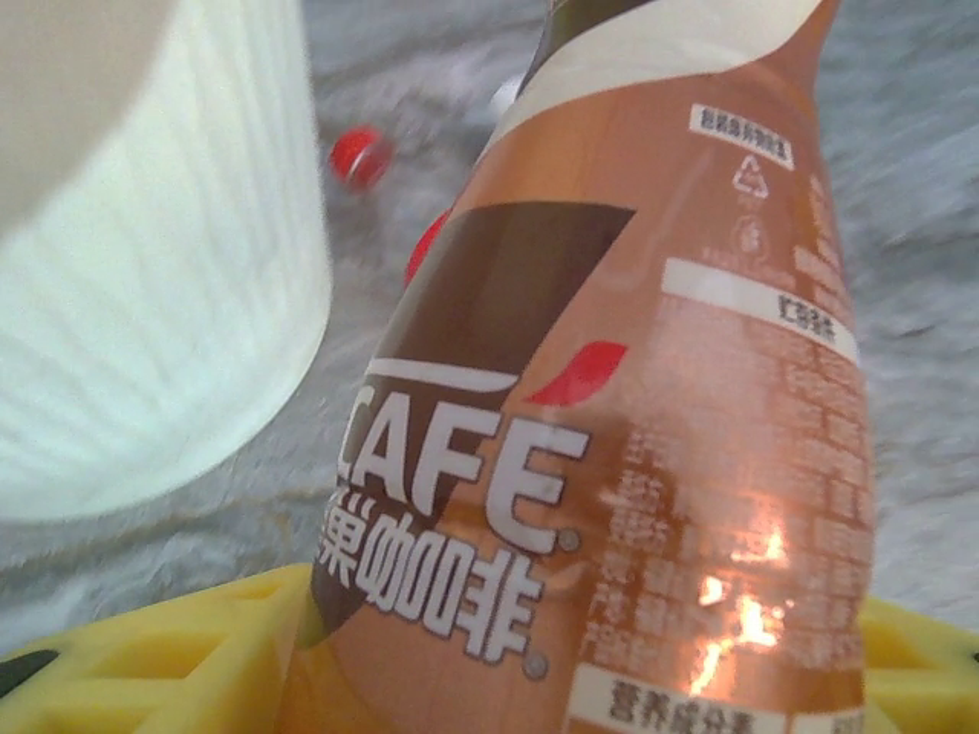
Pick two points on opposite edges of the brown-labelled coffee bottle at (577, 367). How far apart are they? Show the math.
Physical size ≈ 5.0 cm
Edges: (367, 367), (858, 367)
Size in pixels = 858 - 367 = 491 px
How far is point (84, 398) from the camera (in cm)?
17.0
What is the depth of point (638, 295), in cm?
5.2
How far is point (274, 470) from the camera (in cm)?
26.4
